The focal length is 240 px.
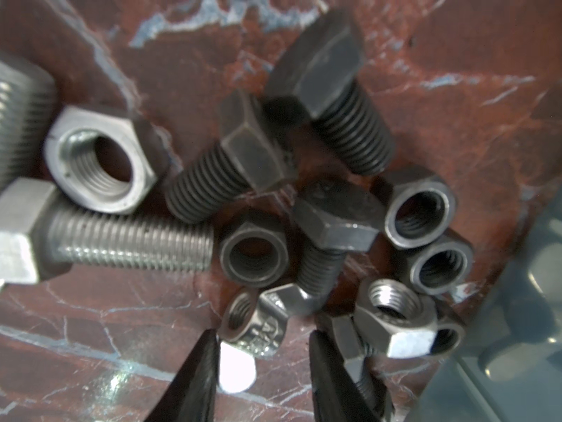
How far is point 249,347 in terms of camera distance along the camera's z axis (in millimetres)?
80

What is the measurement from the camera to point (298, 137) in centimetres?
6.8

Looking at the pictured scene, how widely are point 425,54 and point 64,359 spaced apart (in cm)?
16.9

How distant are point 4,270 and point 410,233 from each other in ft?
0.354

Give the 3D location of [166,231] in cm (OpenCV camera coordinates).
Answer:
(-3.2, 0.5, 6.4)

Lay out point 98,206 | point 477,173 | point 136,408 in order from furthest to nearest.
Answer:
point 136,408 > point 477,173 > point 98,206

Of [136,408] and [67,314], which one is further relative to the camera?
[136,408]

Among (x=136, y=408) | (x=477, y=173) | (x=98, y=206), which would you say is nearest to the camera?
(x=98, y=206)

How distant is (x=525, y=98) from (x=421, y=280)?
0.058m

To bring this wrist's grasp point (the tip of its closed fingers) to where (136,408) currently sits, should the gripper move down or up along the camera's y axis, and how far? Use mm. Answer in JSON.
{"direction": "down", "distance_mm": 44}

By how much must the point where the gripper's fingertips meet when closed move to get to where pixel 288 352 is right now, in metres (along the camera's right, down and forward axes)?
(0.010, 0.010, 0.015)

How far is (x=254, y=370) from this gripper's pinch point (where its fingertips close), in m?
0.009

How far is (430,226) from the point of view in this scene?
2.92 inches

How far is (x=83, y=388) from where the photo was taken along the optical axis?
107mm

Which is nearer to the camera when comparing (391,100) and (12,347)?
(391,100)

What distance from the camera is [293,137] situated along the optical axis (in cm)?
6.8

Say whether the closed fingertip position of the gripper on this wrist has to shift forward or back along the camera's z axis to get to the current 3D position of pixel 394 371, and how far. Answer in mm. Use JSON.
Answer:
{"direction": "forward", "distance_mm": 28}

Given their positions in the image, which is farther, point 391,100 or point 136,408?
point 136,408

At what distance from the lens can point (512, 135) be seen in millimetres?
75

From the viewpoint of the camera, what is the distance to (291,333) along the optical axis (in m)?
0.103

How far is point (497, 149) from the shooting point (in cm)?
7.7

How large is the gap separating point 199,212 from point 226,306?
4.7 cm

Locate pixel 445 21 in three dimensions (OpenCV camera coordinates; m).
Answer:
(0.041, -0.044, 0.061)

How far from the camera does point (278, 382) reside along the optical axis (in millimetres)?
118

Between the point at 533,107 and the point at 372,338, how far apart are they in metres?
0.080

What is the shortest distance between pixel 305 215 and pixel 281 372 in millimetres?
88

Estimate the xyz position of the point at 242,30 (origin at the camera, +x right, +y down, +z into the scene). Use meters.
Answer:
(-0.009, -0.041, 0.057)
